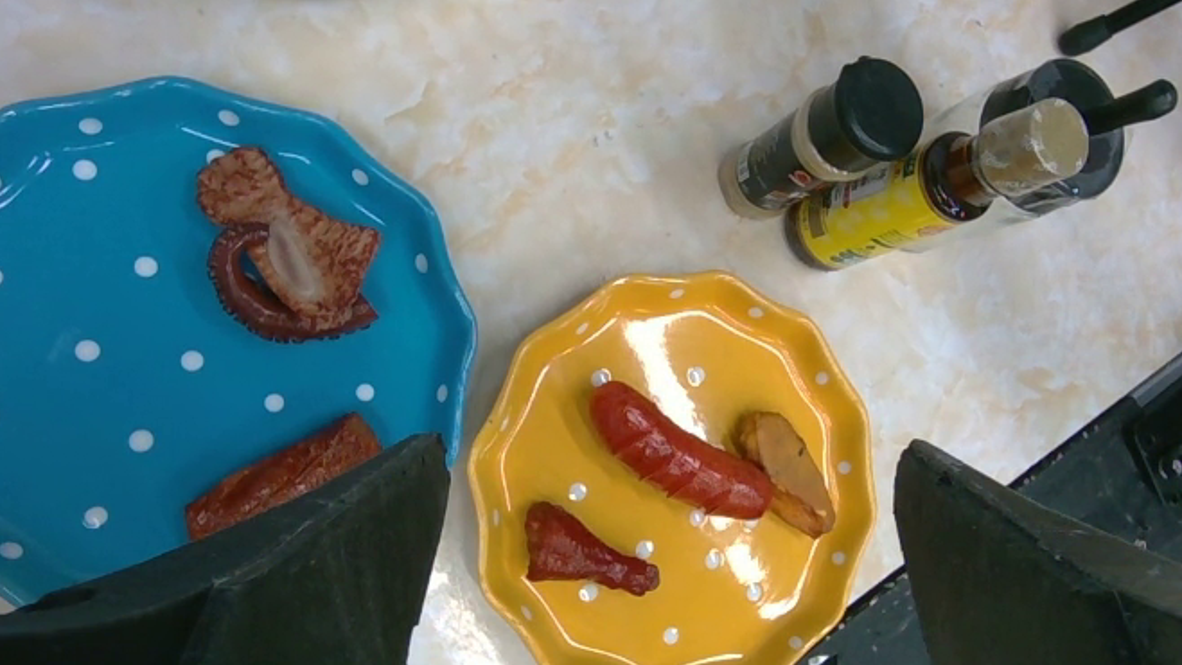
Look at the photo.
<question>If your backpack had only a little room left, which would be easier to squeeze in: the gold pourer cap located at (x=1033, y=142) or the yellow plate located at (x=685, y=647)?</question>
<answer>the gold pourer cap</answer>
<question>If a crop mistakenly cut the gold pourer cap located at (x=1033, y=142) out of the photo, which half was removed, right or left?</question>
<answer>right</answer>
